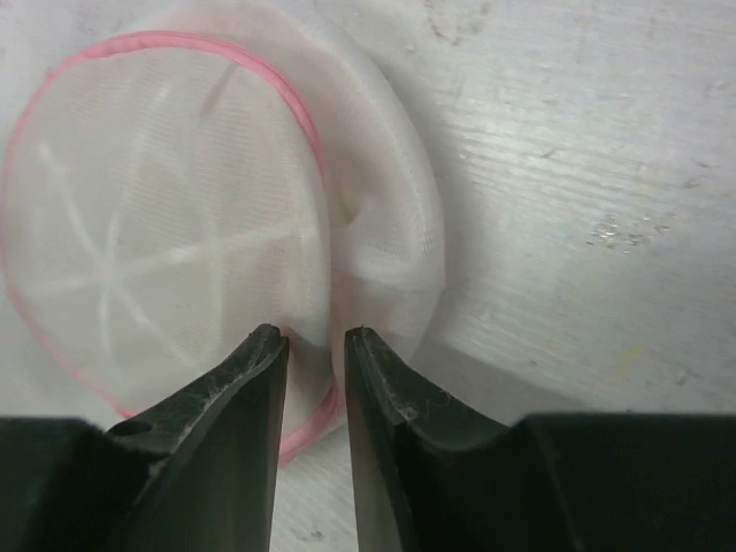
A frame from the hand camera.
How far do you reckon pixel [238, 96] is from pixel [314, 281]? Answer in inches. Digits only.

2.4

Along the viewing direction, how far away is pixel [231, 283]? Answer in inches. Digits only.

6.3

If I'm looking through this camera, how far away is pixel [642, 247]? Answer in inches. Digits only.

5.7

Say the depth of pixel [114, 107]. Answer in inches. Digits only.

6.6

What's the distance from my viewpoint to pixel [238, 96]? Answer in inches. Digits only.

5.9

